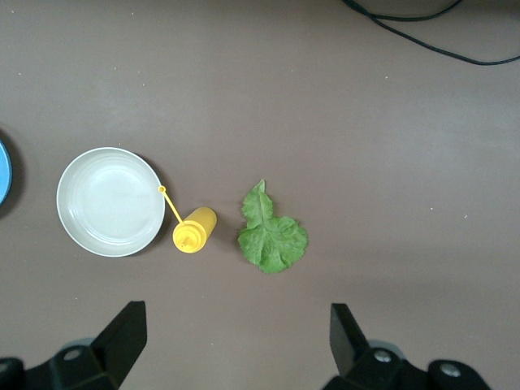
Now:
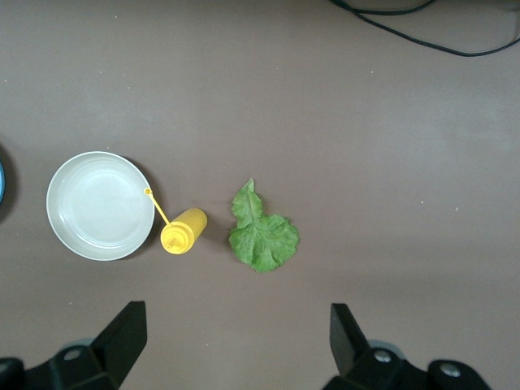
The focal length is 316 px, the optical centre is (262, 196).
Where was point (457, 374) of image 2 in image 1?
on the gripper
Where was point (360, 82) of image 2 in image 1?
[374, 87]
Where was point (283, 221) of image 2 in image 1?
[293, 223]
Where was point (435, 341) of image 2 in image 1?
[440, 347]
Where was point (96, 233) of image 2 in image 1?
[105, 229]
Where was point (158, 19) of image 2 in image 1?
[175, 17]
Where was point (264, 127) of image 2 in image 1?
[277, 128]
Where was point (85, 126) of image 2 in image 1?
[98, 121]
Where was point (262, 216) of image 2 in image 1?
[273, 217]
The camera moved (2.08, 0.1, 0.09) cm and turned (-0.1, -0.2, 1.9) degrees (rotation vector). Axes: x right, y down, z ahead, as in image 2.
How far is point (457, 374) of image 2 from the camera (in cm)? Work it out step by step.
Same point in image 1: it moves with the camera, so can't triangulate
Depth by eye ≈ 9.3 cm
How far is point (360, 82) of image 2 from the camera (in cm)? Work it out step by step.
Same point in image 1: (374, 87)
Lens distortion: small
With the camera's turn undone = (374, 87) rotated by (0.1, 0.2, -1.9) degrees = (372, 83)
Disparity in x = 372 − 360 = 12 px
Pixels from centre = 372 − 262 = 110 px
Depth = (focal length × move right − pixels from centre × move ahead) / disparity = (316 × 2.08 − 110 × 0.09) / 12 = (657.28 − 9.9) / 12 = 647.38 / 12 = 53.9 cm
